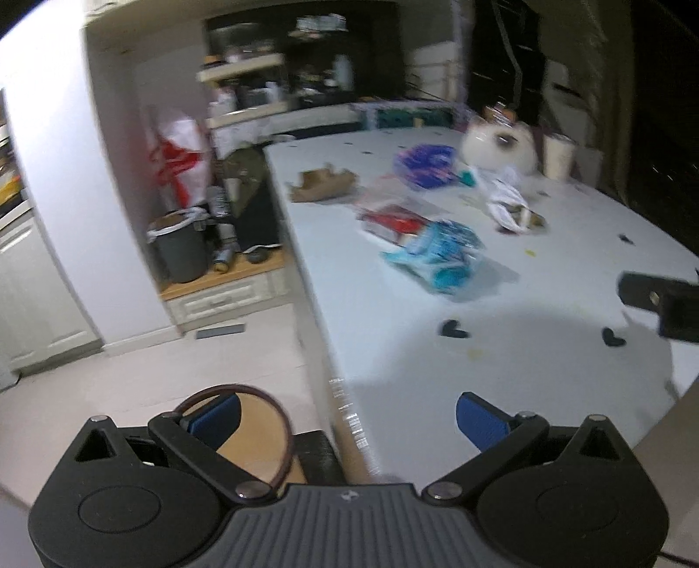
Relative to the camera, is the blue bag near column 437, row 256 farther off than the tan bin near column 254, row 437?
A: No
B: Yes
A: No
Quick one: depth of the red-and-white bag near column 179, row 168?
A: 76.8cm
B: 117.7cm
B: 117.7cm
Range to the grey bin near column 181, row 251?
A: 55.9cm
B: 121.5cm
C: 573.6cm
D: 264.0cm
B: 121.5cm
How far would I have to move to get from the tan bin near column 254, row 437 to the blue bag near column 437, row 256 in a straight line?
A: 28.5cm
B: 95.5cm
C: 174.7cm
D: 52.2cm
D: 52.2cm
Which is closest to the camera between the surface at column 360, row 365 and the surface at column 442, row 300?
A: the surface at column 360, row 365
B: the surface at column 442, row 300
A: the surface at column 360, row 365
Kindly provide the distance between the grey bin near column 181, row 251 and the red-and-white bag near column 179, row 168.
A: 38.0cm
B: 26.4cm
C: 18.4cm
A: 38.0cm
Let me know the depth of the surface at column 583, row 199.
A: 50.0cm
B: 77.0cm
A: 50.0cm
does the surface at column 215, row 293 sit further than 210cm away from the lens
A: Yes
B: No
B: No
